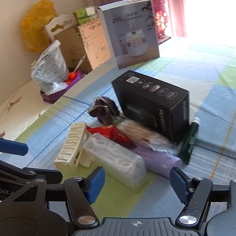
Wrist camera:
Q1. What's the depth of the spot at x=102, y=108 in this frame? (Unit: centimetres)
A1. That's 30.5 cm.

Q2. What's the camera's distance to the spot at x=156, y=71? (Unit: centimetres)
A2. The depth is 43.1 cm.

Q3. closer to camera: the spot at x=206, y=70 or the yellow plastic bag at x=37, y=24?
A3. Should be the spot at x=206, y=70.

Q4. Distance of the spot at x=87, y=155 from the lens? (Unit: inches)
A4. About 10.9 in.

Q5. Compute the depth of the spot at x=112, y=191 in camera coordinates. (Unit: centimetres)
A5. Its depth is about 22.6 cm.

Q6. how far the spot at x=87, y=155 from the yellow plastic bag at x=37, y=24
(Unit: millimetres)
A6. Roughly 1399 mm in a straight line.

